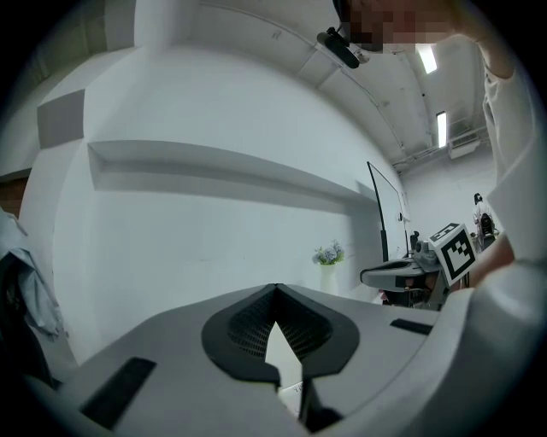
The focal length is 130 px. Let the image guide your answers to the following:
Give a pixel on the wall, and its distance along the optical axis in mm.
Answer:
[214, 231], 549 mm

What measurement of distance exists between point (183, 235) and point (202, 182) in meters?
0.27

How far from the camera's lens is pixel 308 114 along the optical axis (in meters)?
0.90

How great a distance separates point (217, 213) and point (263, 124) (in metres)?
0.54

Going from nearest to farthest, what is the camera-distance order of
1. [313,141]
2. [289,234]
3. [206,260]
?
[206,260] < [289,234] < [313,141]

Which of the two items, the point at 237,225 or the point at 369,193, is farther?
the point at 369,193

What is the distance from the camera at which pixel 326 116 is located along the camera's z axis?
43.02 inches

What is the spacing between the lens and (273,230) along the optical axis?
69.4cm

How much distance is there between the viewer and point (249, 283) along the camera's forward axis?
1.859 feet

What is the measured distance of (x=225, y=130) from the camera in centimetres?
49.6

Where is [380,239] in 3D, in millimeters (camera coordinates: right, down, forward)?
(1459, 285, 1438)

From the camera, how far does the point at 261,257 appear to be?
0.63 meters

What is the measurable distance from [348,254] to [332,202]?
18.31 inches

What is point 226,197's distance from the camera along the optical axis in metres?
0.61

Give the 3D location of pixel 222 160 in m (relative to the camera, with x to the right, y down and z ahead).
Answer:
(-0.234, -0.269, 0.547)

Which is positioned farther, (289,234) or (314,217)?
(314,217)

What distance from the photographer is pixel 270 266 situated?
25.10 inches

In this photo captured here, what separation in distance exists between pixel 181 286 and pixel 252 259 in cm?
33.8
